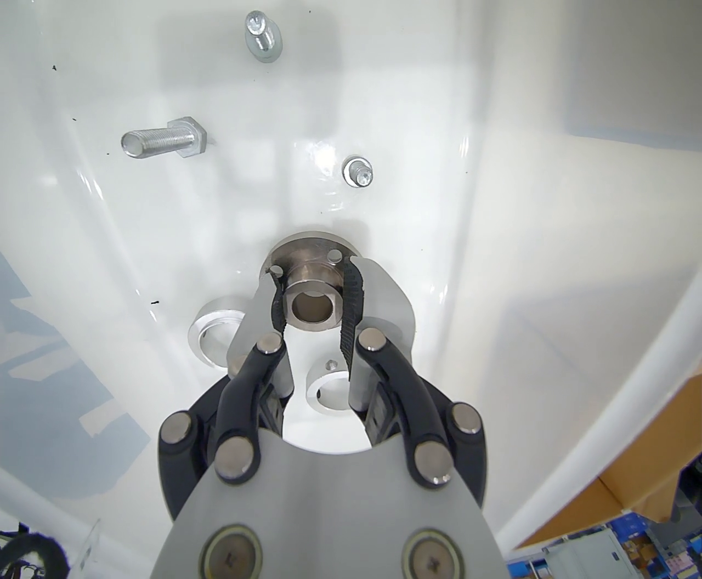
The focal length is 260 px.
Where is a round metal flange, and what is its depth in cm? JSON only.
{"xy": [308, 262], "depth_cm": 12.8}
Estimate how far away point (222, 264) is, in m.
0.139
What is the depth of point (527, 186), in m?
0.127
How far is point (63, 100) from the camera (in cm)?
9.6
